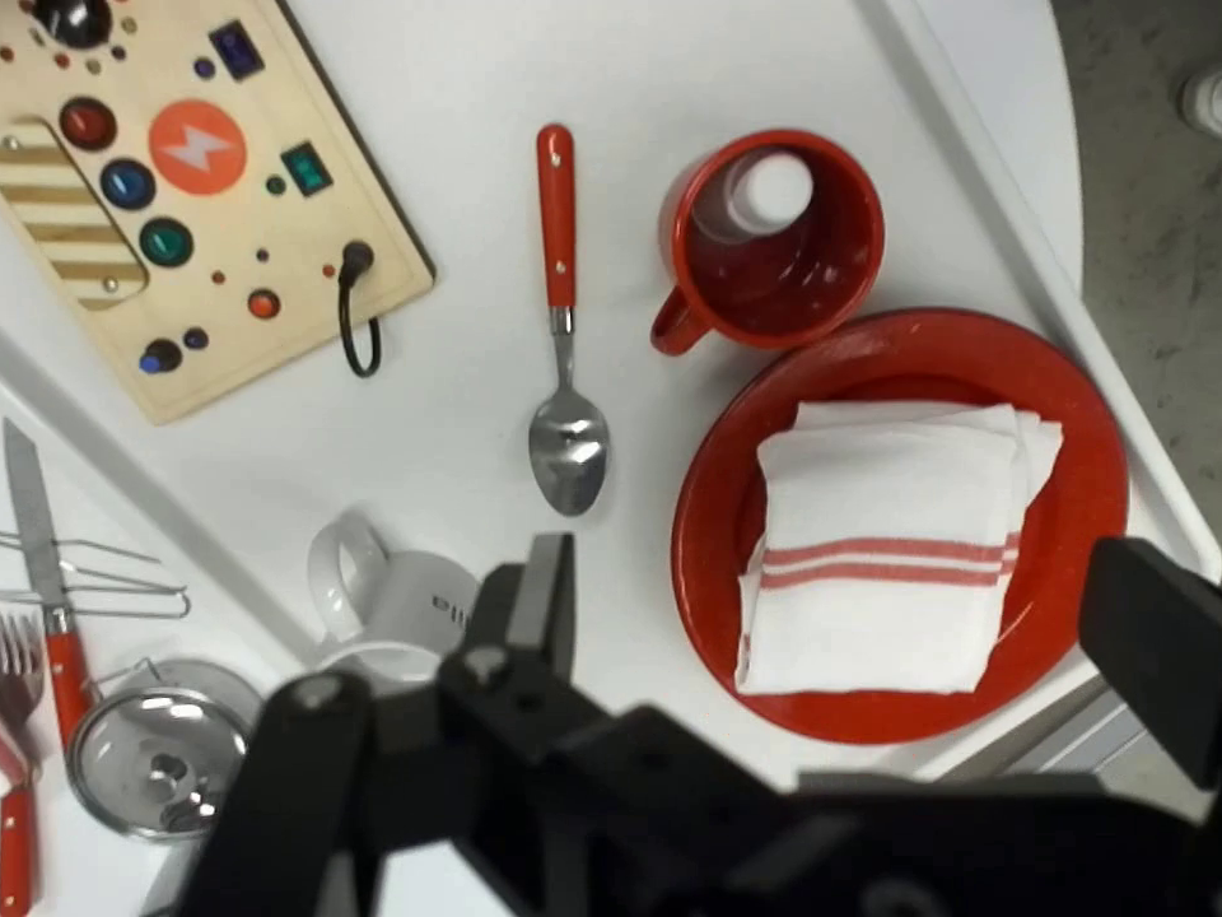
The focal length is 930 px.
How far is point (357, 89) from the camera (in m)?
0.44
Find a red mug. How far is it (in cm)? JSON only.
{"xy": [777, 306], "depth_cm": 44.3}
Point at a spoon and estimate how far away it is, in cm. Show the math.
Position in the image: (567, 446)
Opposite edges: (570, 131), (570, 517)
Apparent size = 517 - 131 = 386 px
Actual size ≈ 19.1 cm
Distance from the camera = focal length × actual size / apparent size = 930 × 19.1 / 386 = 46.0 cm
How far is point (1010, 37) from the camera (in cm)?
45.9
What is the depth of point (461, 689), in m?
0.11
